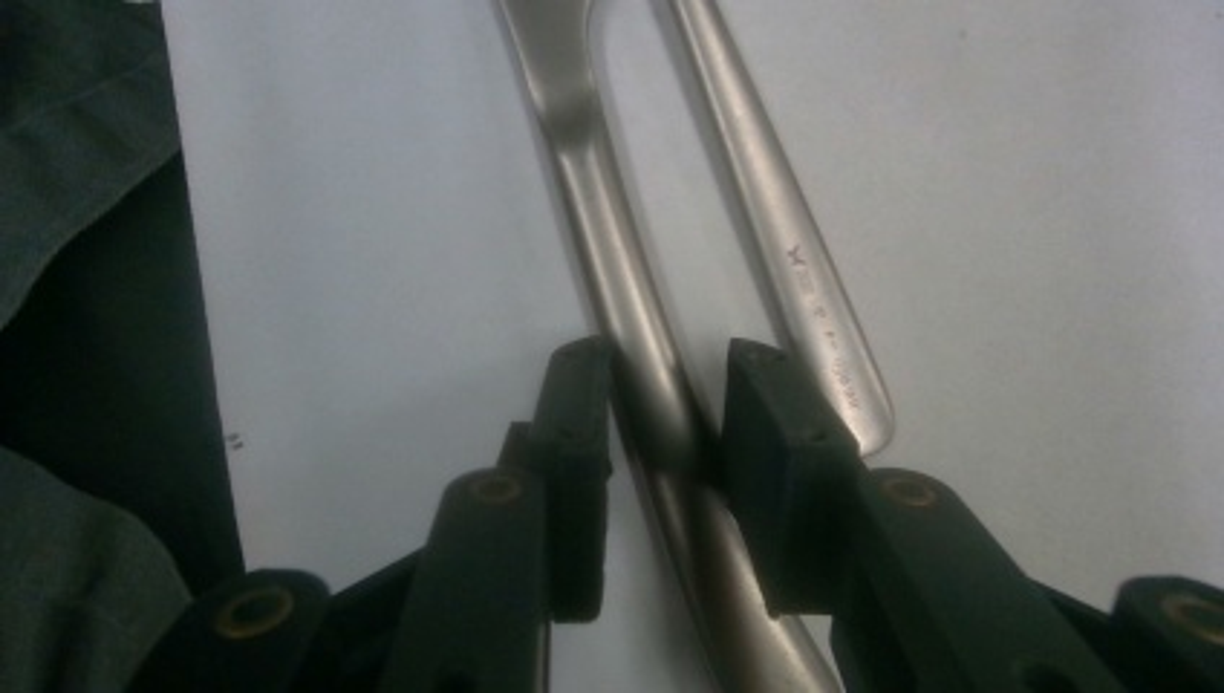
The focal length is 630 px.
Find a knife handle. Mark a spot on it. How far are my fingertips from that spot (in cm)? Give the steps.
Where the fingertips would meet: at (660, 383), depth ≈ 11.2 cm
Knife handle: at (806, 290), depth ≈ 11.3 cm
Forward = object depth − fingertip depth = 11.3 − 11.2 = 0.1 cm
Right of the fingertips ≈ 2.6 cm
Down from the fingertips ≈ -1.7 cm
Distance = √(forward² + right² + down²) = √(0.1² + 2.6² + (-1.7)²) = 3.1 cm
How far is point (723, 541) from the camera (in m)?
0.090
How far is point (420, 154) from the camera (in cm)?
11.3
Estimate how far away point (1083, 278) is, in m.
0.114
